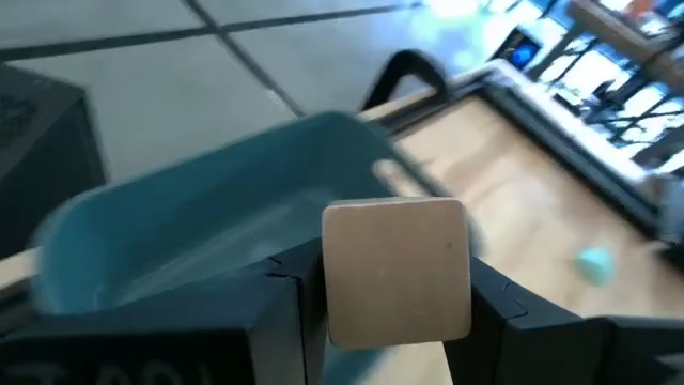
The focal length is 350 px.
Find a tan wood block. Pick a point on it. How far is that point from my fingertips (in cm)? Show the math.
Where the fingertips would meet: at (377, 256), depth ≈ 11.0 cm
Tan wood block: at (395, 272), depth ≈ 7.4 cm
Ahead = object depth - fingertip depth = 7.4 - 11.0 = -3.6 cm
Right of the fingertips ≈ 0.1 cm
Down from the fingertips ≈ -0.3 cm
Total distance = √(ahead² + right² + down²) = √((-3.6)² + 0.1² + (-0.3)²) = 3.6 cm
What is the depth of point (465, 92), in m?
0.49
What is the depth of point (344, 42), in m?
2.22
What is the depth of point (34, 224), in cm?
56.4
